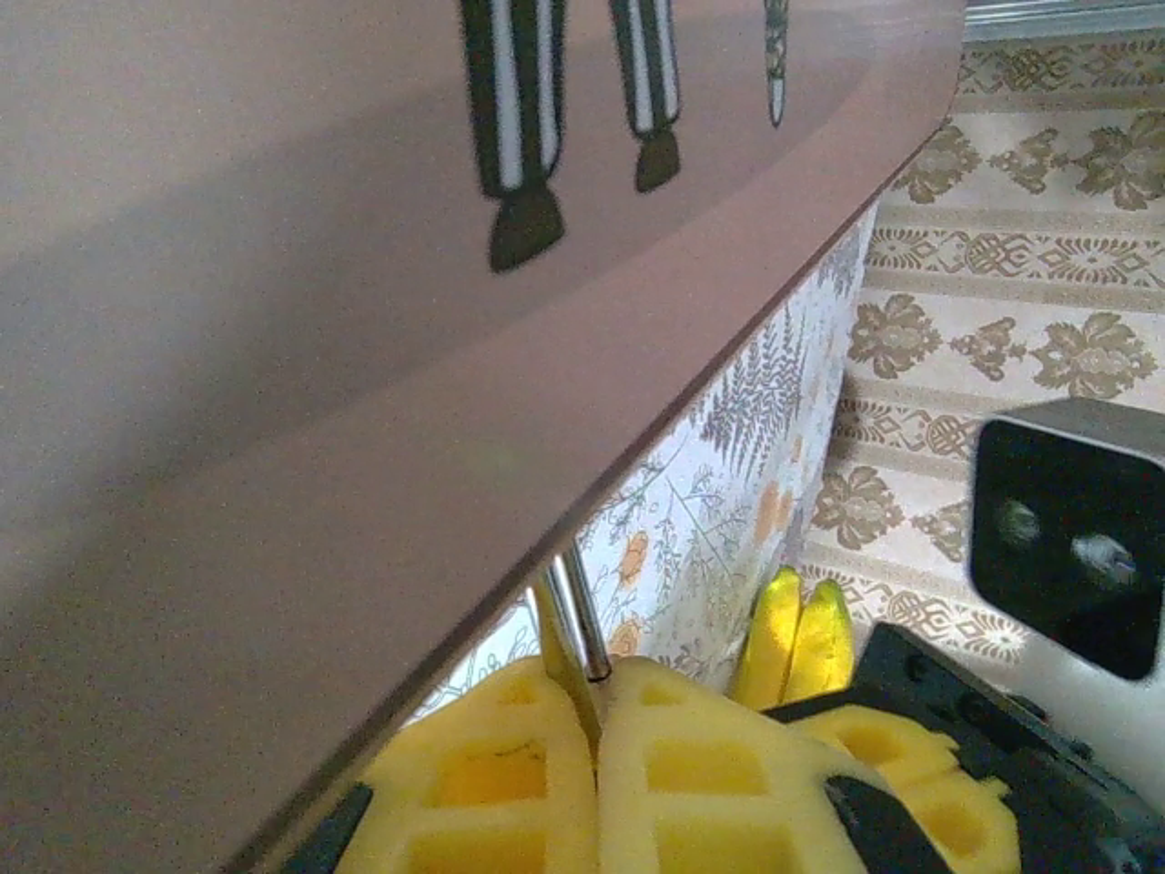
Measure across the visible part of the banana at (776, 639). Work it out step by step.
Physical size ~ 2.6 cm
Edges: (748, 632), (792, 644)
Size in pixels = sqrt((792 - 748)**2 + (644 - 632)**2) = 46 px
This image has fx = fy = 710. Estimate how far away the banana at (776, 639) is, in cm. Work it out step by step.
Depth = focal length * physical size / size in pixels = 710 * 2.6 / 46 = 40.1 cm
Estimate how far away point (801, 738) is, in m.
0.070
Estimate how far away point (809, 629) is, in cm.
41.1
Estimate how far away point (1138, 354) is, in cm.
48.6
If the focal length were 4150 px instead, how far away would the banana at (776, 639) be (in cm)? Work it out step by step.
Depth = focal length * physical size / size in pixels = 4150 * 2.6 / 46 = 234.6 cm
